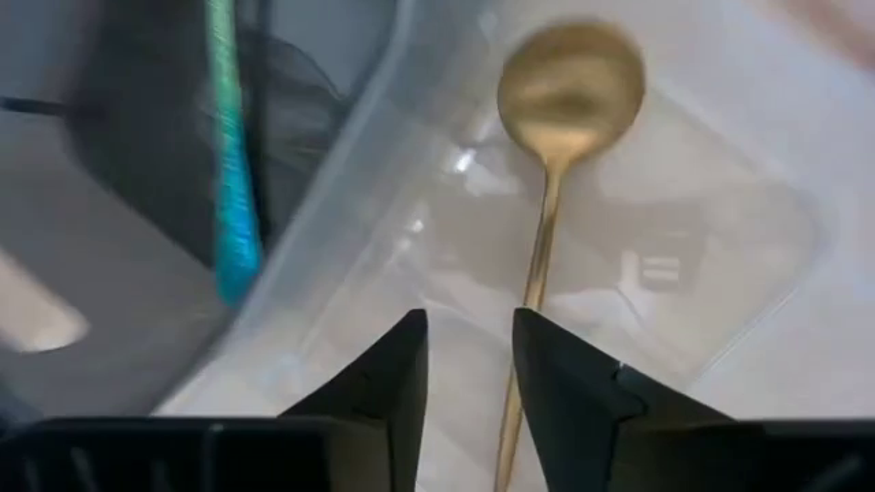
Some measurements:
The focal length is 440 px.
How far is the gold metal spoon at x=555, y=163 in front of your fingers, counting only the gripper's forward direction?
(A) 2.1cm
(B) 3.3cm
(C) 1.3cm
B
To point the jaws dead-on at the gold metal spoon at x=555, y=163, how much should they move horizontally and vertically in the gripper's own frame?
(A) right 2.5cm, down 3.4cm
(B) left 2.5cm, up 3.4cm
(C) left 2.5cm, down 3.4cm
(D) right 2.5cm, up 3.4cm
D
